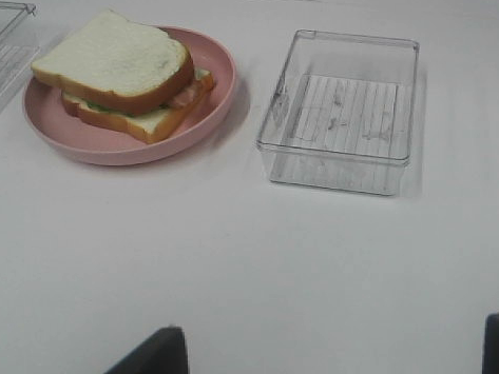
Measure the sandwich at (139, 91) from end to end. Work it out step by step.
True span ~ 14.7 cm
Endpoints: (78, 30), (176, 128)
Span in the image = sqrt((176 - 78)**2 + (128 - 30)**2) = 139 px
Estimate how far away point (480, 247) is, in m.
0.439
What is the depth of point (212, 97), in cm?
55.4
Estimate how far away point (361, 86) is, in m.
0.579
